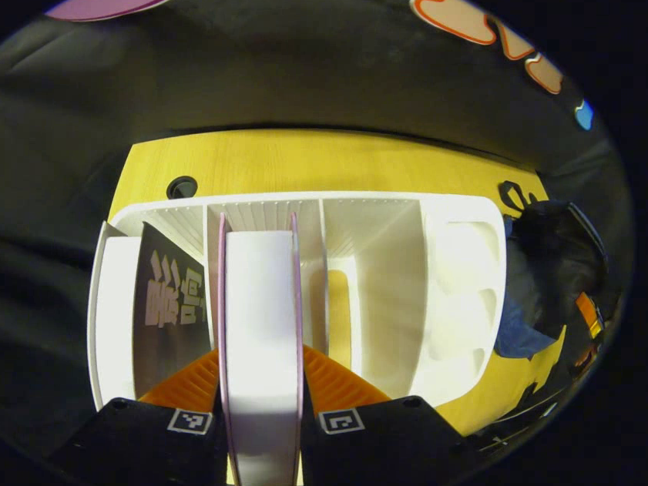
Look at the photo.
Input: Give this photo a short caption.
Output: Gripper holding a book over a white organizer
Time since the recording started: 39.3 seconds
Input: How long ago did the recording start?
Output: The recording started 39.3 seconds ago.
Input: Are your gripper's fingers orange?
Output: Yes, your gripper's fingers are orange.
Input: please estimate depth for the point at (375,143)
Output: Approx. 432 millimeters
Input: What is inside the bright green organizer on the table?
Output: The organizer is white, and it holds books.
